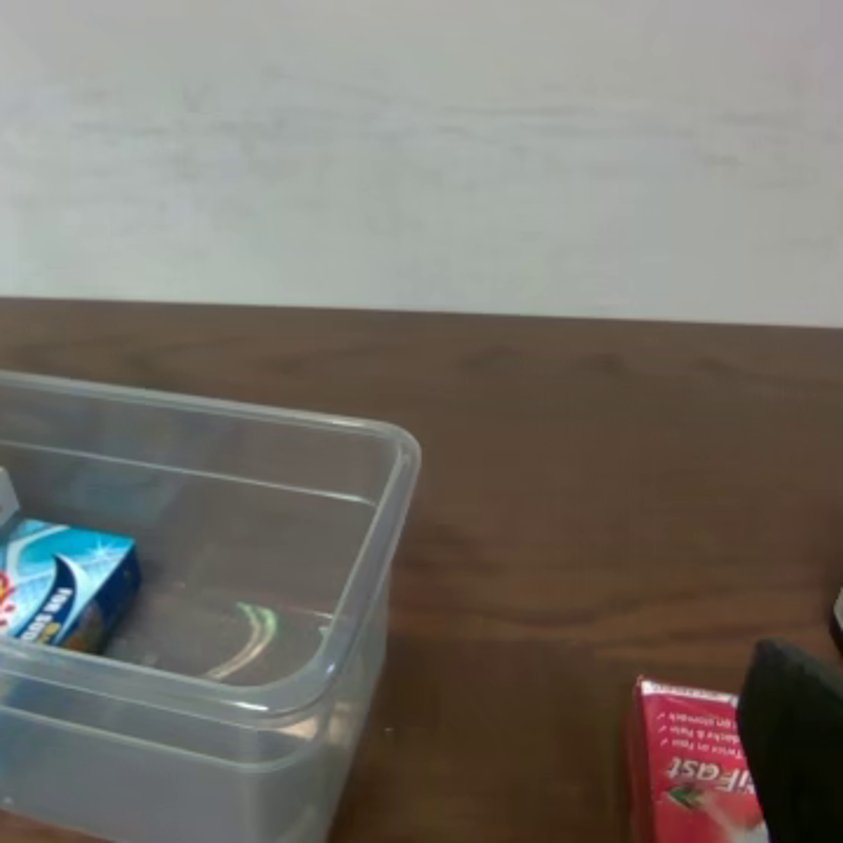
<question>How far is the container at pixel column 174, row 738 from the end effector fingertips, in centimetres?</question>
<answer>Something like 11.7 cm.</answer>
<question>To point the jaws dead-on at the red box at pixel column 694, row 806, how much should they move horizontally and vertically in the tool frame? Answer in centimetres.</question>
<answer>It's 9.7 cm to the right and 12.4 cm down.</answer>
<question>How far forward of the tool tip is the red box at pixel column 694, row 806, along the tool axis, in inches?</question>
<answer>That'd be 3.3 in.</answer>
